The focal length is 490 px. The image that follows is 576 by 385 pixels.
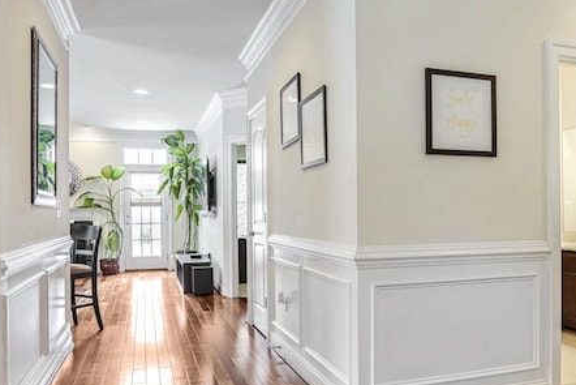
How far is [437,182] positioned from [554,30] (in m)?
1.19

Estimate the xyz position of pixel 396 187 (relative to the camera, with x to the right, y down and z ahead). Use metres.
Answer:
(0.56, -0.03, 2.49)

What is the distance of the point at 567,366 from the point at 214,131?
5263 mm

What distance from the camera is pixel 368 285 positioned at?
7.93 feet

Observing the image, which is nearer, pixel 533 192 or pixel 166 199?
pixel 533 192

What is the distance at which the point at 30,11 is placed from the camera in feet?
9.31

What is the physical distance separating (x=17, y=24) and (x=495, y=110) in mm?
2570

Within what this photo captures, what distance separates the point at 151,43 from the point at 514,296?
3.62 metres

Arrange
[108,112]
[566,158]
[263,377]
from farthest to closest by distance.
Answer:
[108,112] > [566,158] > [263,377]

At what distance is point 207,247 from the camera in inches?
307

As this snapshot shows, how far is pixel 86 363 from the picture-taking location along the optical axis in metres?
3.52

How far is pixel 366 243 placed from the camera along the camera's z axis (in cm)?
242

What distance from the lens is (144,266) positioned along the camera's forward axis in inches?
358

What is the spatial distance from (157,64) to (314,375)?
3.58 m

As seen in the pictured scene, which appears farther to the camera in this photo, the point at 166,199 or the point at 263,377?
the point at 166,199

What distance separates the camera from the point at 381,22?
249 cm

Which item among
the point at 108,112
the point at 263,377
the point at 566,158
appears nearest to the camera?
the point at 263,377

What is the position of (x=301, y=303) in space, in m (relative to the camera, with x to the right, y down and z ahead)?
(0.09, 0.75, 3.26)

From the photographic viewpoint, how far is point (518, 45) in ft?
9.04

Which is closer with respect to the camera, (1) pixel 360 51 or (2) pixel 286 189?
(1) pixel 360 51

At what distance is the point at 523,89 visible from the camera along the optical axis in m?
2.76

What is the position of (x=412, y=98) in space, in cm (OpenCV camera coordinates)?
(65, -49, 254)

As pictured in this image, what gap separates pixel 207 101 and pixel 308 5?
375cm
